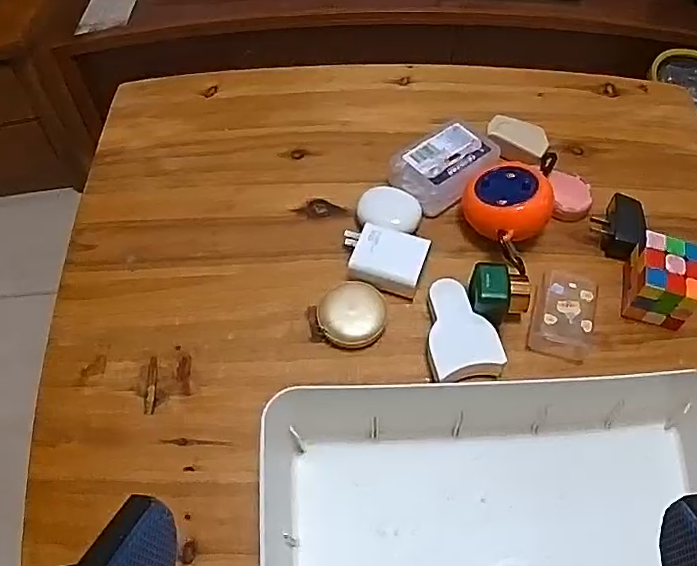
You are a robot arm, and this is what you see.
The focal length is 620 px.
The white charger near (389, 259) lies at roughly 0.48 m from the camera.
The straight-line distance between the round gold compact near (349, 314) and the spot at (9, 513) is 0.96 m.
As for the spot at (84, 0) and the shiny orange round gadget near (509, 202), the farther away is the spot at (84, 0).
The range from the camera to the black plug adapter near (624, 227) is 0.49 m.
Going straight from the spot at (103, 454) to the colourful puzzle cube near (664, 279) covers 0.45 m.
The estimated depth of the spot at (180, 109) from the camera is 0.61 m.
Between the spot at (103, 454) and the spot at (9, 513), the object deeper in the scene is the spot at (9, 513).
